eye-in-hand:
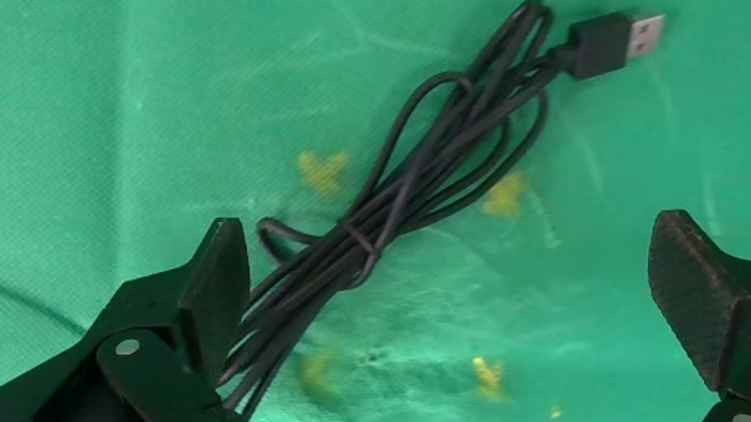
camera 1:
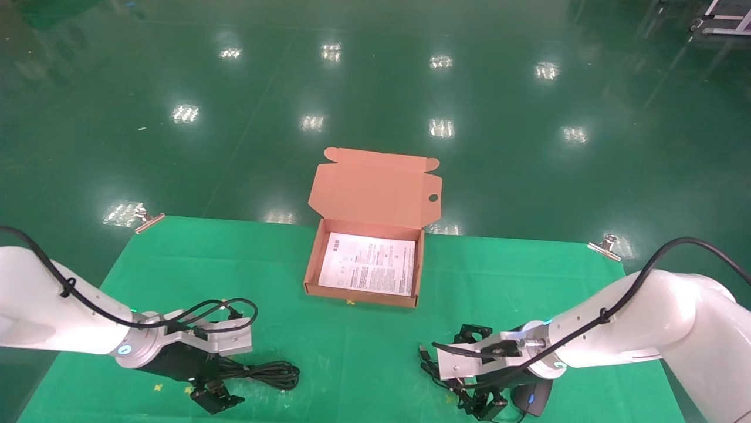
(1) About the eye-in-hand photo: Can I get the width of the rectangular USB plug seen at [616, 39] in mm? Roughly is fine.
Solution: 16 millimeters
